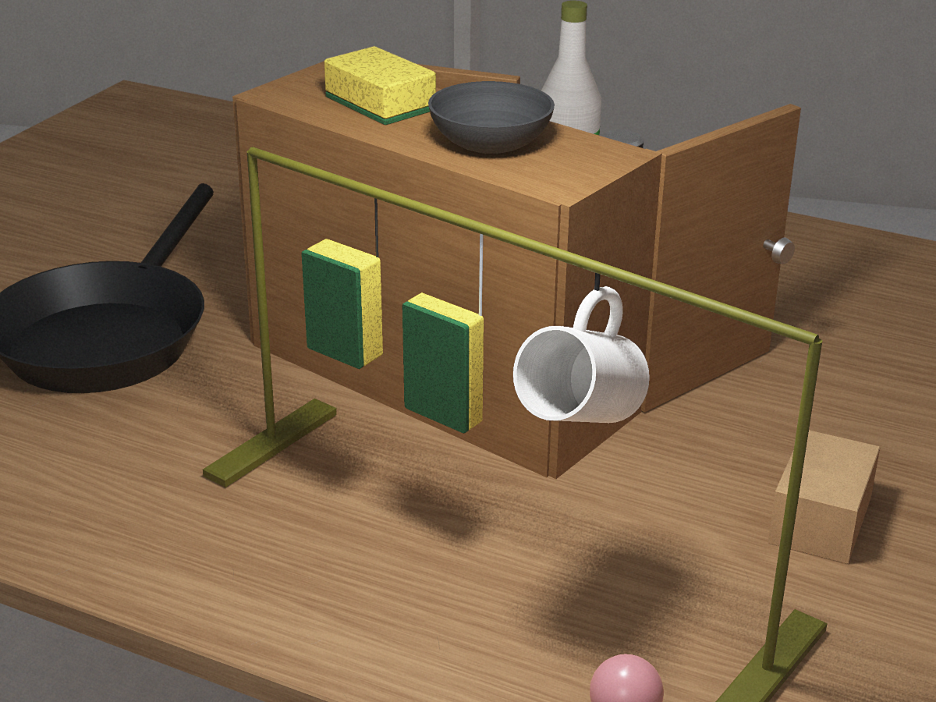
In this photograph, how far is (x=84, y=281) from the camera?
5.611ft

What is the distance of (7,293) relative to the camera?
1.654 meters

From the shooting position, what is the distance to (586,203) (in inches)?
51.41

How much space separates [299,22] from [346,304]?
268.9cm

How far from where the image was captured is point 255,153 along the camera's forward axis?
4.285 ft

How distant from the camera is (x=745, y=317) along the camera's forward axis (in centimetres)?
106.0

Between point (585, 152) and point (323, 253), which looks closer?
point (323, 253)

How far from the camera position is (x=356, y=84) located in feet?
4.768

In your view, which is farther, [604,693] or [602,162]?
[602,162]

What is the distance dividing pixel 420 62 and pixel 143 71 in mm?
768

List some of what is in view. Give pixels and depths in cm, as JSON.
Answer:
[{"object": "pan", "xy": [103, 317], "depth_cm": 168.6}]

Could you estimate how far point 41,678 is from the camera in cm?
225.2

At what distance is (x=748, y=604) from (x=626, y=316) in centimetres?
31.1

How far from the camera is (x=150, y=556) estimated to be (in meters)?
1.323

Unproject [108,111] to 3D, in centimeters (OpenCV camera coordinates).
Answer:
(-54.3, -36.2, 223.8)

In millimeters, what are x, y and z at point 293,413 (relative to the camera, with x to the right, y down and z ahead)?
(-177, 63, 1505)

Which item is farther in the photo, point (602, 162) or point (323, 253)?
point (602, 162)

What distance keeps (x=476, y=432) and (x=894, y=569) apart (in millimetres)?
416
